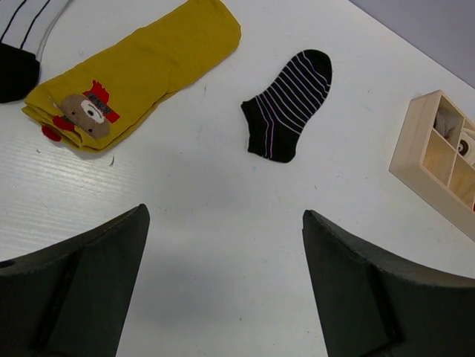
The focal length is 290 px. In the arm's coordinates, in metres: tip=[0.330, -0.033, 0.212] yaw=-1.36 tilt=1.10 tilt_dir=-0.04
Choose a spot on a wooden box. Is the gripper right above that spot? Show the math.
Wooden box: at (424, 172)
Where the gripper would land: (154, 221)
Gap right in the image: about 0.404 m
Gap up in the image: about 0.082 m
Image right, in the arm's axes = (cos(yaw), sin(yaw)) = (cos(-1.36), sin(-1.36)) = (0.209, -0.978)
Image up, in the arm's axes = (-sin(yaw), cos(yaw)) = (0.978, 0.209)
Move = gap right * image right + gap up * image up = 0.404 * (0.209, -0.978) + 0.082 * (0.978, 0.209) = (0.165, -0.378) m
Target = tip + move = (0.330, -0.033) + (0.165, -0.378) = (0.495, -0.411) m
Length of the move = sqrt(0.165^2 + (-0.378)^2) = 0.412 m
Lined up (within 0.02 m)? 0.412 >= 0.02, so no
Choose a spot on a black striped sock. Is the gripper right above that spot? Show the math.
Black striped sock: at (277, 114)
Where the gripper would land: (154, 221)
Gap right in the image: about 0.159 m
Gap up in the image: about 0.150 m
Image right, in the arm's axes = (cos(yaw), sin(yaw)) = (cos(-1.36), sin(-1.36)) = (0.209, -0.978)
Image up, in the arm's axes = (-sin(yaw), cos(yaw)) = (0.978, 0.209)
Move = gap right * image right + gap up * image up = 0.159 * (0.209, -0.978) + 0.150 * (0.978, 0.209) = (0.180, -0.124) m
Target = tip + move = (0.330, -0.033) + (0.180, -0.124) = (0.510, -0.157) m
Length of the move = sqrt(0.180^2 + (-0.124)^2) = 0.219 m
Lined up (within 0.02 m)? 0.219 >= 0.02, so no
